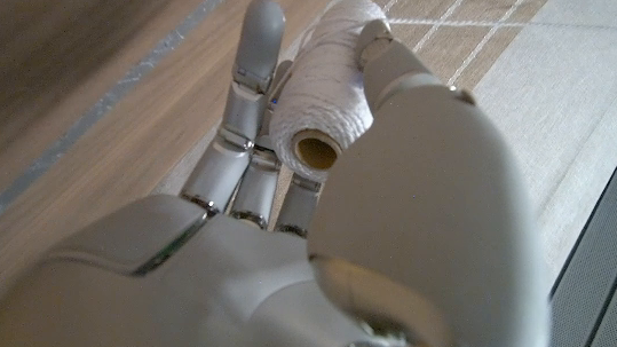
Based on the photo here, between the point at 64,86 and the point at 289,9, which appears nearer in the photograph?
the point at 64,86

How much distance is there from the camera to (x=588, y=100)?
64.1cm

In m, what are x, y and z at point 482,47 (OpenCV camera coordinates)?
(0.412, -0.276, 0.589)

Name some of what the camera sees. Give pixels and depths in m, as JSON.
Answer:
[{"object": "spool", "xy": [323, 107], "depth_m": 0.100}]

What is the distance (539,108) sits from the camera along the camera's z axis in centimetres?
60.9

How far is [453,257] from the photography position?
4.5cm

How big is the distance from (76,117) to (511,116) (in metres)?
0.775

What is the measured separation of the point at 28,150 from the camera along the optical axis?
19.3 centimetres

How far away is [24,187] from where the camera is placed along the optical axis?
0.215m

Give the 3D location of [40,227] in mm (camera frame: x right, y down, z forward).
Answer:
(-282, 52, 273)

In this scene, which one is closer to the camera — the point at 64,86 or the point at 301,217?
the point at 301,217

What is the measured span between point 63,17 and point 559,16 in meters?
0.974

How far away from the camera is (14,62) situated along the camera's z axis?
0.144m

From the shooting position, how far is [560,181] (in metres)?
0.607

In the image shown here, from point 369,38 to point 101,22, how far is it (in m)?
0.178

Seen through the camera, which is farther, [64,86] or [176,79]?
[176,79]

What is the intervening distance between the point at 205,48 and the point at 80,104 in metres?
0.131

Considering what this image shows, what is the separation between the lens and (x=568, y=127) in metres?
0.623
